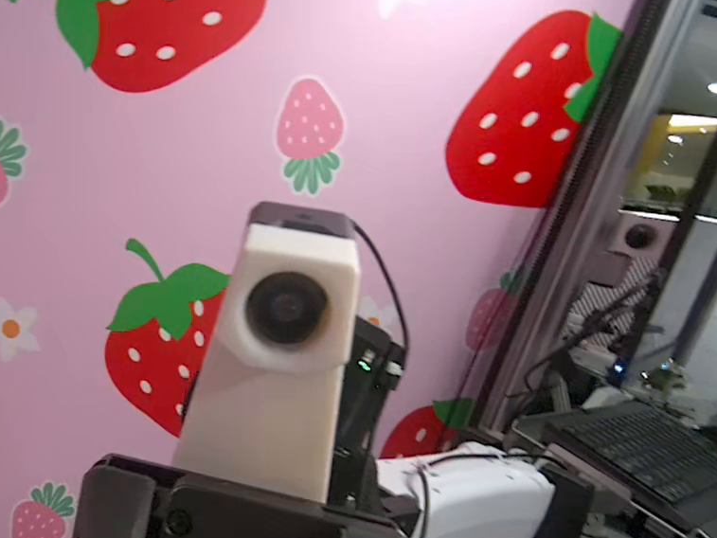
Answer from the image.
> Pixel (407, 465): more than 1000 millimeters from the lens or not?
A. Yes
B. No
B. No
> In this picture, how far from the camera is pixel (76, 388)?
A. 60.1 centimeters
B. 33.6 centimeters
A. 60.1 centimeters
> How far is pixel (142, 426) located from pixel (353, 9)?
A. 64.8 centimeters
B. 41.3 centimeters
B. 41.3 centimeters
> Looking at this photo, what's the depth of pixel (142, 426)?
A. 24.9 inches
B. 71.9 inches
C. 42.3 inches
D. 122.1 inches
A. 24.9 inches
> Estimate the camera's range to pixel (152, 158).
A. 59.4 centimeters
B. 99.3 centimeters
A. 59.4 centimeters
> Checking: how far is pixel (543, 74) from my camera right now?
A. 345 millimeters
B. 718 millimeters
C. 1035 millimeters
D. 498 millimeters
B. 718 millimeters
